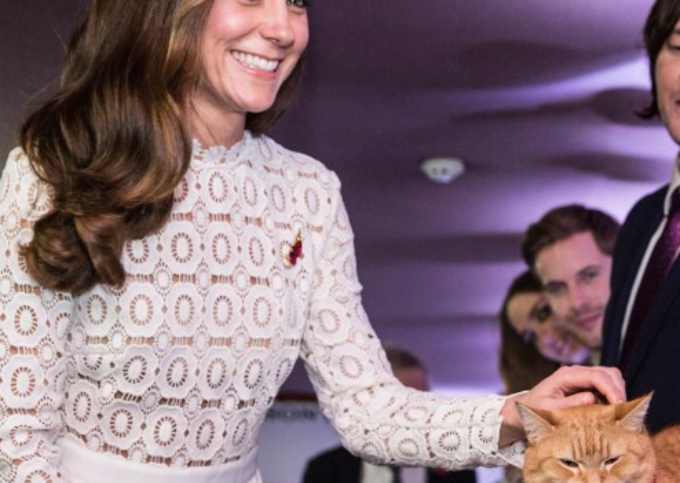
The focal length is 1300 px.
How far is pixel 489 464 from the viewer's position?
181cm

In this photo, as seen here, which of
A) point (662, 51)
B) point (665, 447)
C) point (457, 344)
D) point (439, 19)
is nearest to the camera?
point (665, 447)

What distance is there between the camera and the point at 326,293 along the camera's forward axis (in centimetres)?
189

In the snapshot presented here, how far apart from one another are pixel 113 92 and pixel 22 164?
6.0 inches

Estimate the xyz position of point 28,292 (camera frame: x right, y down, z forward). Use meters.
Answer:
(-0.37, 0.06, 1.60)

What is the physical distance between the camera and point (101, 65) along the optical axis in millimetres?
1764

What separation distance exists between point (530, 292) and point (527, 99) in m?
0.86

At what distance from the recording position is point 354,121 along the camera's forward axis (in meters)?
5.35

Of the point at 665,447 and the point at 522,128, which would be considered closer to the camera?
the point at 665,447

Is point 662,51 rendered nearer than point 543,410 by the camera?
No

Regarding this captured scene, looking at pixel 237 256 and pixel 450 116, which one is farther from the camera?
pixel 450 116

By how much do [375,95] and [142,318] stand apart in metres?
3.50

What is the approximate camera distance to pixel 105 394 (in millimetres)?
1657

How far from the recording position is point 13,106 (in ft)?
17.3

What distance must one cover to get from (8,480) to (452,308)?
6.96 meters

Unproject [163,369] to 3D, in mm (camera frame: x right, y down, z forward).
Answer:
(-223, 162, 1665)

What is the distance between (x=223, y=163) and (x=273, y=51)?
0.17 metres

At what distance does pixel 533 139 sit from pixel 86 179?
3986 millimetres

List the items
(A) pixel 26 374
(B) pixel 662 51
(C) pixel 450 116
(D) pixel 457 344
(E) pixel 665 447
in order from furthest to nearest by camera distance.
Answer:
(D) pixel 457 344 → (C) pixel 450 116 → (B) pixel 662 51 → (E) pixel 665 447 → (A) pixel 26 374

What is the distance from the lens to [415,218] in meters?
6.57

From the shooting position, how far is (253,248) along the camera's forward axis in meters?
1.78

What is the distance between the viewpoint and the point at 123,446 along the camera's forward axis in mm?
1668

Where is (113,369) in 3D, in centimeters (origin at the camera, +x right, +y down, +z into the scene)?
(-28, 16, 165)
